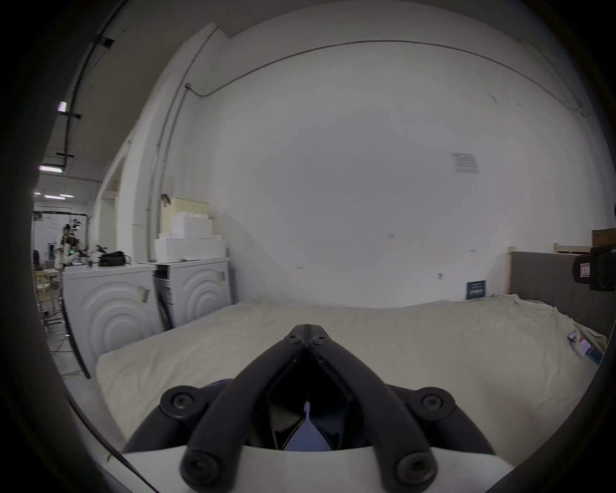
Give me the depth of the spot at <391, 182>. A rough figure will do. 1.1 meters.
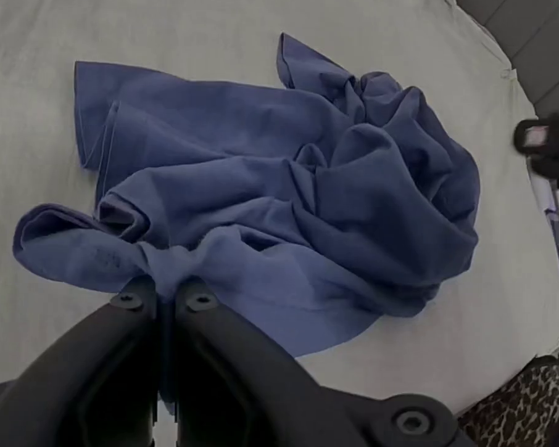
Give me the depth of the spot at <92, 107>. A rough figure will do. 0.2 meters.
